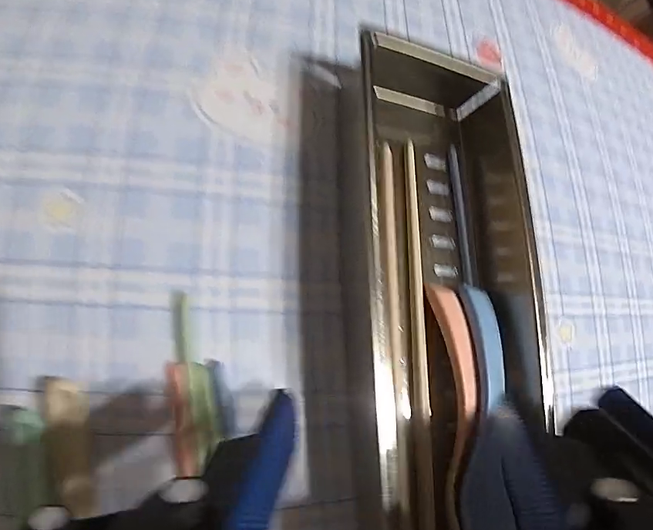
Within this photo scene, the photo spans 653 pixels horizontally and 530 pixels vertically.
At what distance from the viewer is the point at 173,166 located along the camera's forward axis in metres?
0.201

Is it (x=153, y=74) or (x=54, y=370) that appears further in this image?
(x=153, y=74)

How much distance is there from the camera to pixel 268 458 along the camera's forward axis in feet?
0.317

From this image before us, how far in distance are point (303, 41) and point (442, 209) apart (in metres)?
0.124

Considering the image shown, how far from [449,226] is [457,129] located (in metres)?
0.067

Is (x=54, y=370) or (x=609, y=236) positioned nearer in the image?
(x=54, y=370)

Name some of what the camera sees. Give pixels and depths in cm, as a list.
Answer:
- long steel utensil tray (516, 160): 23.2 cm
- blue spoon (486, 406): 20.4 cm
- pink spoon (451, 343): 21.3 cm

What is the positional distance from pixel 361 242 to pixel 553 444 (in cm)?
12.5

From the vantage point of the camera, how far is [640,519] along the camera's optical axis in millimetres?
59

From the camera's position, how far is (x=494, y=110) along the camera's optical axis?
248 millimetres

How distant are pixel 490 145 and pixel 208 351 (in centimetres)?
18.4

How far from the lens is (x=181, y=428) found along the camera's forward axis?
0.173m

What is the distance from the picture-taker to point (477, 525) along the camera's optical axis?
0.606ft

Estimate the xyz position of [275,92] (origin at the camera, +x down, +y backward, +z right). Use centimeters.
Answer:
(-8.8, -23.2, -2.8)

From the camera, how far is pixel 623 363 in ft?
0.953

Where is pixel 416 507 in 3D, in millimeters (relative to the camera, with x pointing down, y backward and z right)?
(115, -201, 40)

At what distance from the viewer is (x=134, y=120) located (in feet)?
0.652

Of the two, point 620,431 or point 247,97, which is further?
point 247,97
